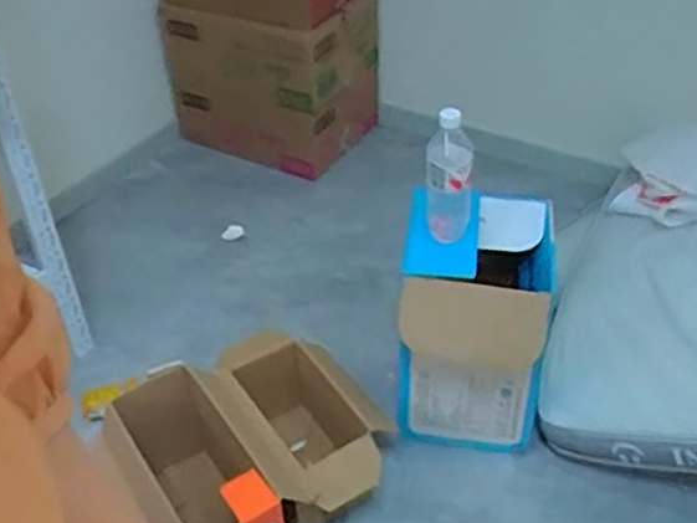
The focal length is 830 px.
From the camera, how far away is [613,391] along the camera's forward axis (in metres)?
1.314

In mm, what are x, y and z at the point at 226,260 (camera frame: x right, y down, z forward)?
(-264, -3, 1809)

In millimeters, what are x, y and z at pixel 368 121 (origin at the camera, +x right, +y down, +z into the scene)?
(45, -319, 1895)

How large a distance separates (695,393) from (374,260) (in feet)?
2.266

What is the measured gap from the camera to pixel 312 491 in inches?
47.46

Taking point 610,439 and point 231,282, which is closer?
point 610,439

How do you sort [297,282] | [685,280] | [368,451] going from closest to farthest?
[368,451]
[685,280]
[297,282]

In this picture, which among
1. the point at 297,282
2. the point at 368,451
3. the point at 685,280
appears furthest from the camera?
the point at 297,282

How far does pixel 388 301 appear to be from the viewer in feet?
5.428

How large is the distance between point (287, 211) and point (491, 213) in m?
0.697

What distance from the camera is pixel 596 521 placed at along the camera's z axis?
1.290 meters

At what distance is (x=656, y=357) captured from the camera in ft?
4.341

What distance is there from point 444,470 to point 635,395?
0.337 metres

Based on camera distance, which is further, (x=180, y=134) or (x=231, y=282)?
(x=180, y=134)

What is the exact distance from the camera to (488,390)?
1312 millimetres

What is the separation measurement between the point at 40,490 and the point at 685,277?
130.4 centimetres

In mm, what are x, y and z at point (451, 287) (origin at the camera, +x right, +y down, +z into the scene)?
(147, 37, 1195)

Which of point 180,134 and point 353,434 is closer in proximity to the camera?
point 353,434

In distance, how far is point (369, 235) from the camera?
1.771m

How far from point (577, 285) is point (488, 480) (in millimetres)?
366

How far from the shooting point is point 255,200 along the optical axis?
6.260 ft

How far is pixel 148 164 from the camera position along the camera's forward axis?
1930 millimetres

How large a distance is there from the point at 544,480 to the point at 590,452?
0.088 m
